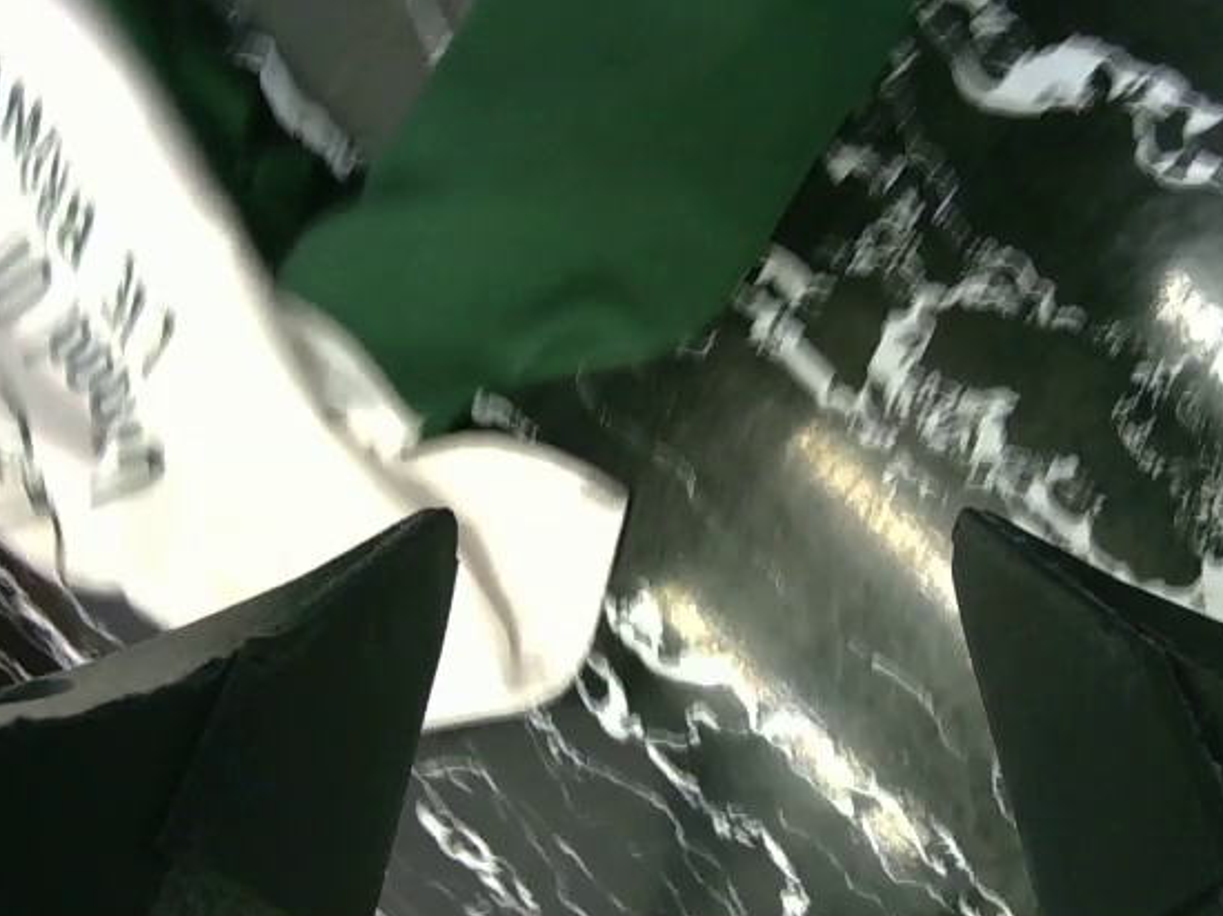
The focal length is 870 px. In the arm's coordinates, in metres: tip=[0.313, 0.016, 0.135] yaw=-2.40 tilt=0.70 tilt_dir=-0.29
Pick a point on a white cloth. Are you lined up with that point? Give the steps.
White cloth: pixel (196, 441)
Going straight down, the gripper lands at: (872, 372)
Offset right in the picture ≈ -0.216 m
Offset up in the picture ≈ -0.029 m
Picture right, in the arm's axes = (cos(yaw), sin(yaw)) = (cos(-2.40), sin(-2.40)) = (-0.737, -0.675)
Picture up, in the arm's axes = (-sin(yaw), cos(yaw)) = (0.675, -0.737)
Move = offset right · picture right + offset up · picture up = -0.216 · (-0.737, -0.675) + (-0.029) · (0.675, -0.737) = (0.140, 0.167) m
Goal = tip + move = (0.313, 0.016) + (0.140, 0.167) = (0.453, 0.183) m
Distance to move = √(0.140² + 0.167²) = 0.218 m
Lined up (within 0.02 m)? 0.218 ≥ 0.02, so no
